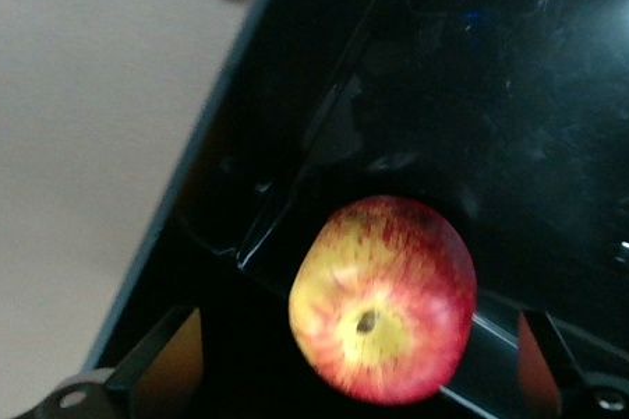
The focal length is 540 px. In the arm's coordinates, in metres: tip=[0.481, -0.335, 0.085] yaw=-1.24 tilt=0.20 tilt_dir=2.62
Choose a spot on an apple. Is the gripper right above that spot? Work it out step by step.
Apple: pixel (384, 285)
Spot straight below the gripper: (373, 301)
Gap right in the picture ≈ 0.003 m
Gap up in the picture ≈ 0.006 m
Picture right, in the arm's axes = (cos(yaw), sin(yaw)) = (cos(-1.24), sin(-1.24)) = (0.325, -0.946)
Picture up, in the arm's axes = (-sin(yaw), cos(yaw)) = (0.946, 0.325)
Move = gap right · picture right + gap up · picture up = 0.003 · (0.325, -0.946) + 0.006 · (0.946, 0.325) = (0.007, -0.001) m
Target = tip + move = (0.481, -0.335) + (0.007, -0.001) = (0.488, -0.336) m
Length of the move = √(0.007² + (-0.001)²) = 0.007 m
Lined up (within 0.02 m)? 0.007 < 0.02, so yes
